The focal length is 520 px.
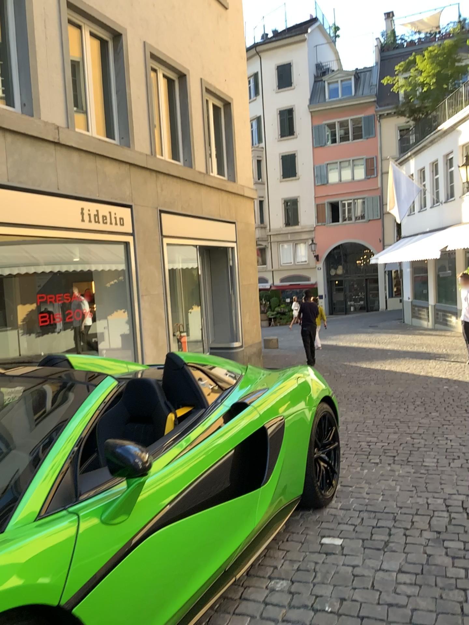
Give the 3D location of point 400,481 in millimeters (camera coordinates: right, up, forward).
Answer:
(1223, -1284, 3809)

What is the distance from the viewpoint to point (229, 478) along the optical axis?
2352 mm

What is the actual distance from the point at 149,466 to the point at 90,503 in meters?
0.39

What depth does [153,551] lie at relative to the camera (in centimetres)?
181

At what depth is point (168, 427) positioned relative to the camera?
8.43ft

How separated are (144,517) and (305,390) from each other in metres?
1.68

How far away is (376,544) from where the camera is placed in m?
2.83

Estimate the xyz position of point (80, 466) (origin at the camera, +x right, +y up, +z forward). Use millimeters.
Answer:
(-535, -562, 1820)

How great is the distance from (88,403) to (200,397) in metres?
0.82

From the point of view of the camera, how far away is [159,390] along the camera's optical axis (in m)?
2.82

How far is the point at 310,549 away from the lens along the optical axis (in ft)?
9.27

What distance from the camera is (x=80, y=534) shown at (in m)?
1.53

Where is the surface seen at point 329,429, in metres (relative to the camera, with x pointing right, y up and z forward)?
(0.69, -0.89, 3.75)

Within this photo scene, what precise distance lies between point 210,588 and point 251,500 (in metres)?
0.43

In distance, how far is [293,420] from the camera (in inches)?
117

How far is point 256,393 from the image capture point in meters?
2.93
